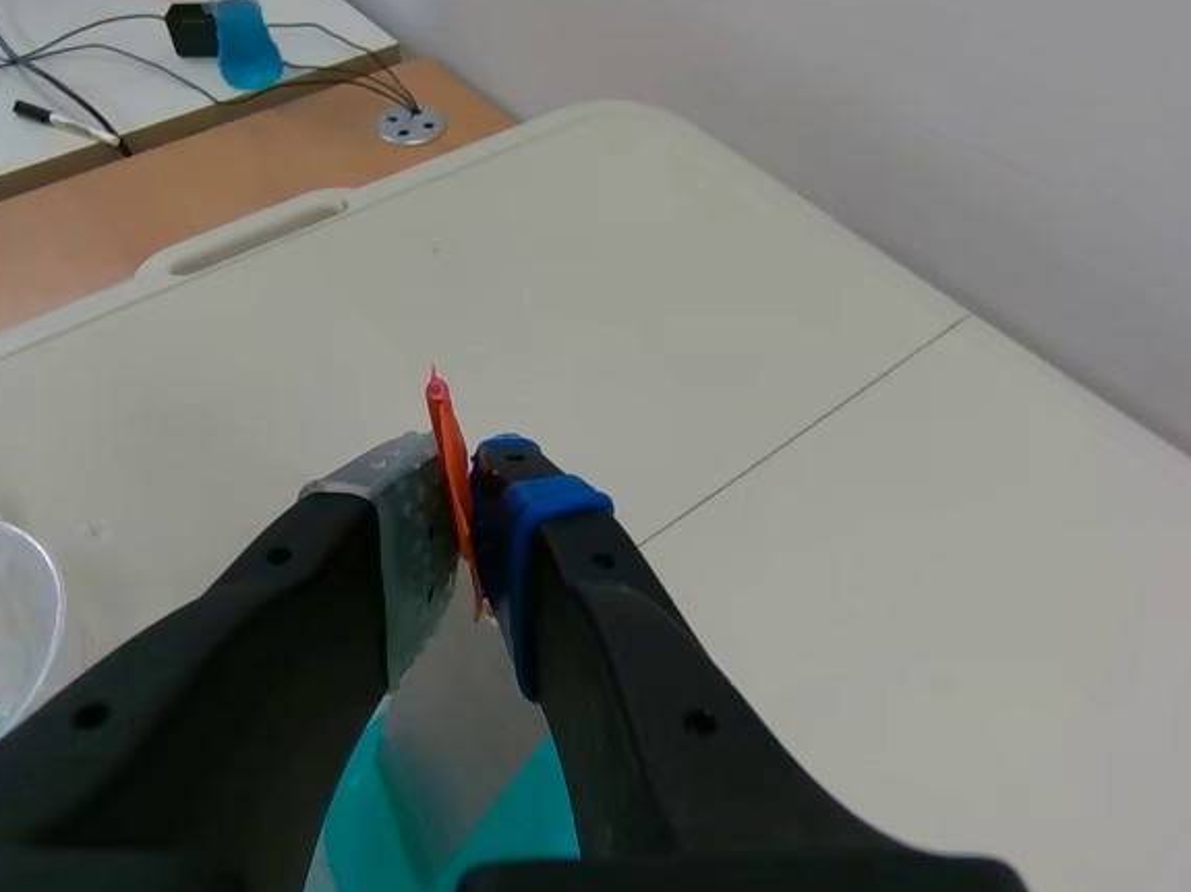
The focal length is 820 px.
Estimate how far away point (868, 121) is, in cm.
55.6
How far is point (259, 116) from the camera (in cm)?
86.3
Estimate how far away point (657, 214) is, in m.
0.450
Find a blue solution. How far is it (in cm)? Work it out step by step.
Location: (249, 54)
Opposite edges: (221, 47), (272, 39)
Span in pixels = sqrt((272 - 221)^2 + (47 - 39)^2) = 52 px
True span: about 5.4 cm
Depth = focal length * true span / span in pixels = 820 * 5.4 / 52 = 85.2 cm
